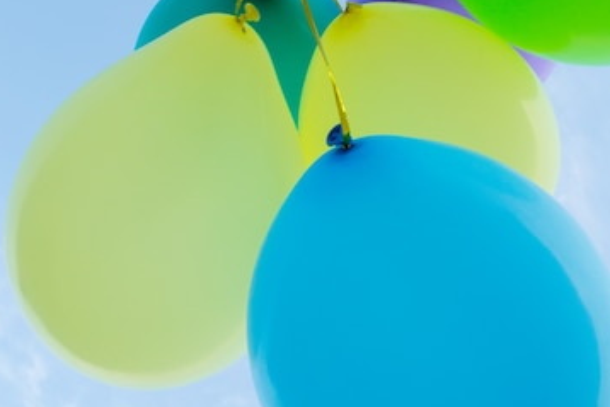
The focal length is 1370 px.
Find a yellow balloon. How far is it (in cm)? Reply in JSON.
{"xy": [155, 205], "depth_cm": 109.4}
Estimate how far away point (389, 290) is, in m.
0.950
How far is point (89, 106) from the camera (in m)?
1.137
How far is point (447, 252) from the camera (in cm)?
95.7
